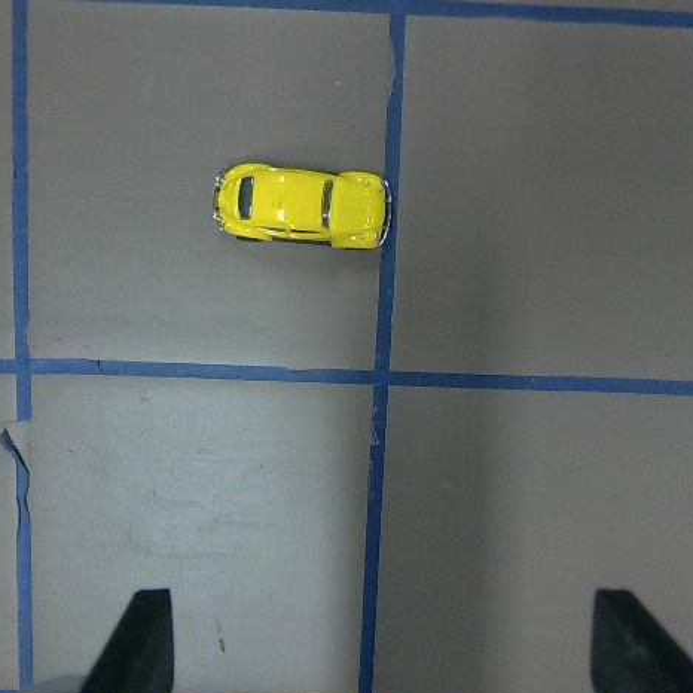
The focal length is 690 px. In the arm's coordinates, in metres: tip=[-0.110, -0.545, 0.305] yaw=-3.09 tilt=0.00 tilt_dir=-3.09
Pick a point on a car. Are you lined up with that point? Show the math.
Car: at (265, 201)
Spot straight below the gripper: (340, 396)
Error right in the picture: about -0.046 m
Error up in the picture: about 0.126 m
Picture right, in the arm's axes = (cos(yaw), sin(yaw)) = (cos(-3.09), sin(-3.09)) = (-0.999, -0.052)
Picture up, in the arm's axes = (-sin(yaw), cos(yaw)) = (0.052, -0.999)
Move = error right * picture right + error up * picture up = -0.046 * (-0.999, -0.052) + 0.126 * (0.052, -0.999) = (0.053, -0.123) m
Goal = tip + move = (-0.110, -0.545) + (0.053, -0.123) = (-0.057, -0.668) m
Distance to move = sqrt(0.053^2 + (-0.123)^2) = 0.134 m
Lined up (within 0.02 m)? 0.134 >= 0.02, so no
